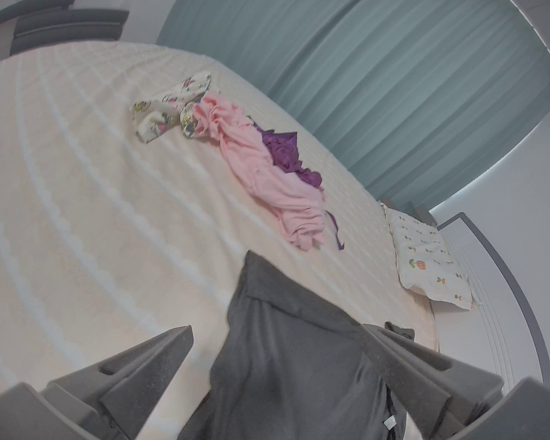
<question>From the viewpoint of this shot, is the spot at (x=354, y=227) under 0.36 m away?</question>
<answer>nope</answer>
<question>From the viewpoint of this shot, is the spot at (x=300, y=237) under 0.23 m away?</question>
<answer>nope</answer>
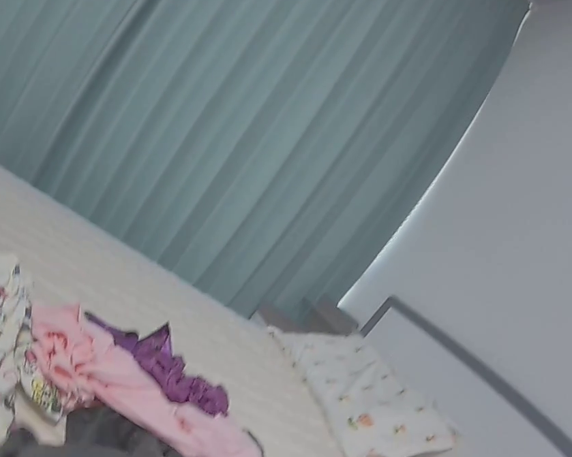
<question>From the viewpoint of this shot, is the spot at (x=324, y=311) under 4 m away?</question>
<answer>yep</answer>
<question>From the viewpoint of this shot, is the spot at (x=333, y=376) under 0.8 m away?</question>
<answer>nope</answer>
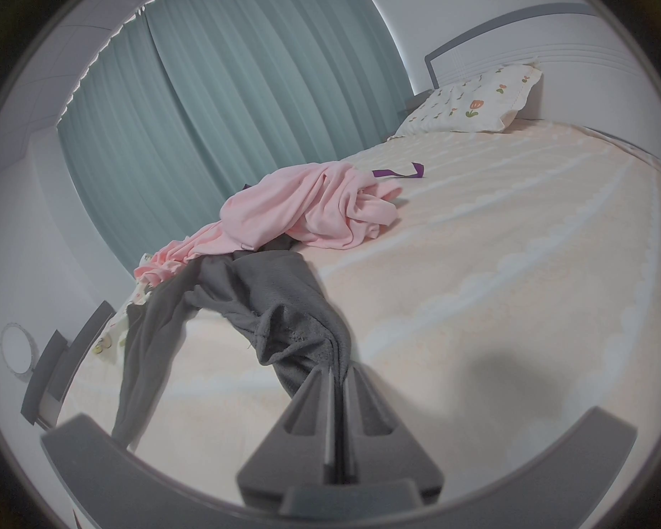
<question>From the viewpoint of this shot, is the spot at (x=286, y=104) under 2 m away?</question>
<answer>yep</answer>
<question>From the viewpoint of this shot, is the spot at (x=350, y=298) under 0.25 m away?</question>
<answer>yep</answer>
